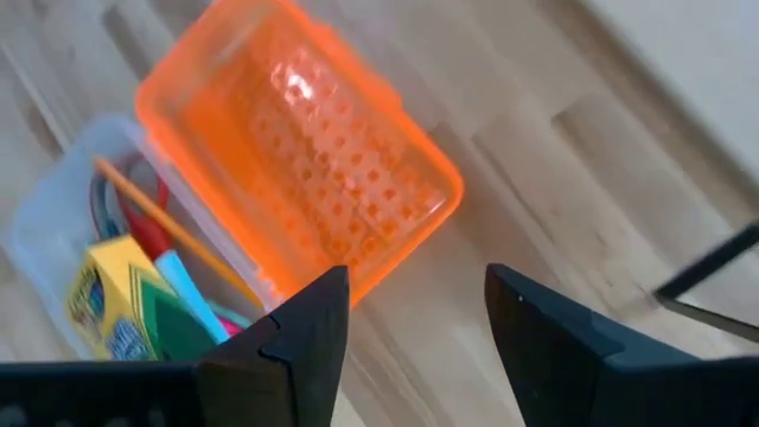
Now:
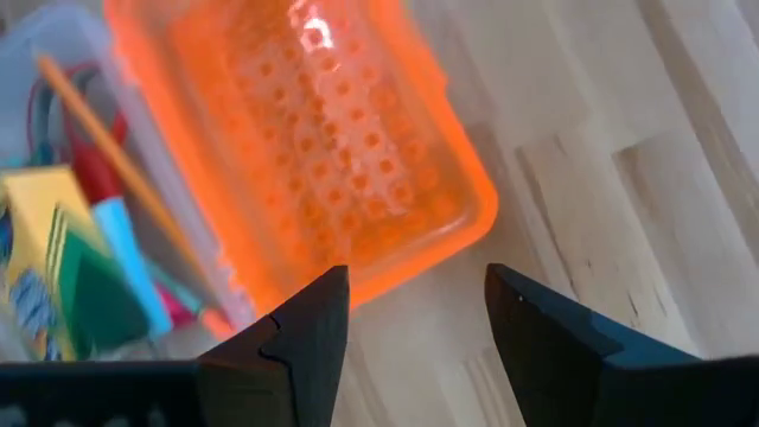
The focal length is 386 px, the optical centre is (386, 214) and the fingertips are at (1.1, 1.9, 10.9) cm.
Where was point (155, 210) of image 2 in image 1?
[206, 257]
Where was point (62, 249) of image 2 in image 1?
[140, 297]
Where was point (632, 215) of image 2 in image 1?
[577, 161]
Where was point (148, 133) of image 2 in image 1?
[187, 197]
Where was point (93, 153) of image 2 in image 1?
[147, 222]
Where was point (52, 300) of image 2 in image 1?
[142, 337]
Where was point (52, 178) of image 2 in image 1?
[121, 245]
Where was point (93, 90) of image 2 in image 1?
[136, 174]
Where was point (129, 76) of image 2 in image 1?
[163, 156]
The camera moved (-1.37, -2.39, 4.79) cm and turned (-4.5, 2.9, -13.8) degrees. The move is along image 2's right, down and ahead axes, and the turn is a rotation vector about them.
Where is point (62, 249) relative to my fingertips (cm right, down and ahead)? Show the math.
Same point in image 1: (140, 297)
Lens distortion: small
Corrected for the turn = (140, 297) rotated by (4.5, -2.9, 13.8) degrees = (104, 204)
Disparity in y = 204 - 249 = -45 px
Pixels from centre = 204 - 214 = -10 px
Depth = (focal length × move down - pixels from centre × move ahead) / disparity = (386 × (-2.39) - (-10) × 4.79) / (-45) = (-922.54 - (-47.9)) / (-45) = -874.64 / (-45) = 19.4 cm
Right of the camera ≈ -16.5 cm
Down from the camera ≈ 1.8 cm
Offset = (right, down, depth) - fingertips = (-16.5, 1.8, 19.4) - (1.1, 1.9, 10.9) = (-17.6, -0.1, 8.5) cm
Would closing now pinch that exact spot? no
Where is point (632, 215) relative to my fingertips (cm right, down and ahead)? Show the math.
Same point in image 1: (577, 161)
Lens distortion: small
Corrected for the turn = (577, 161) rotated by (4.5, -2.9, 13.8) degrees = (566, 176)
Disparity in x = 566 - 632 = -66 px
Pixels from centre = 566 - 386 = 180 px
Depth = (focal length × move right - pixels from centre × move ahead) / disparity = (386 × (-1.37) - 180 × 4.79) / (-66) = (-528.82 - 862.2) / (-66) = -1391.02 / (-66) = 21.1 cm
Right of the camera ≈ 13.6 cm
Down from the camera ≈ 0.0 cm
Offset = (right, down, depth) - fingertips = (13.6, 0.0, 21.1) - (1.1, 1.9, 10.9) = (12.5, -1.9, 10.2) cm
Would closing now pinch that exact spot? no
